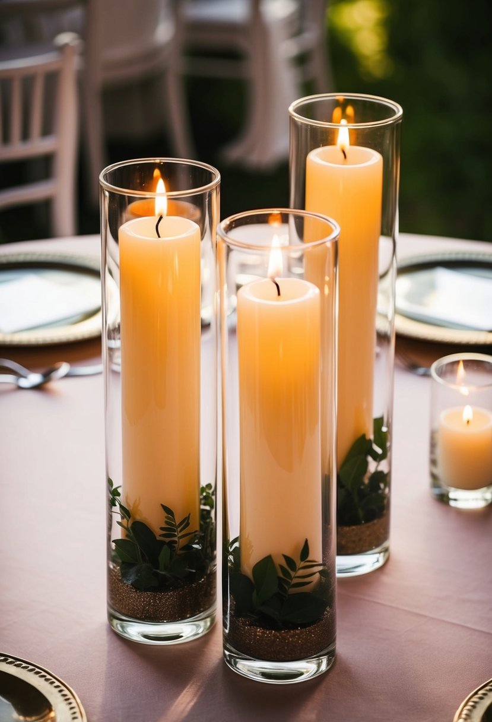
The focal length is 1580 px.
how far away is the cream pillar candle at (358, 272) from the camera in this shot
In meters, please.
1.443 m, roughly.
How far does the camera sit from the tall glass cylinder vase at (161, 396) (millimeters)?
The tall glass cylinder vase at (161, 396) sits about 1340 mm away.
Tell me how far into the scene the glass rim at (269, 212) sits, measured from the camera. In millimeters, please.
The camera is 1294 mm from the glass rim at (269, 212).
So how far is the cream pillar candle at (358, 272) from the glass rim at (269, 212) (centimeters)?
Somewhere around 17.6 cm.
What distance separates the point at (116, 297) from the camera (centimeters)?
Depth: 134.0 cm.
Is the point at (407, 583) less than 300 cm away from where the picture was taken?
Yes.
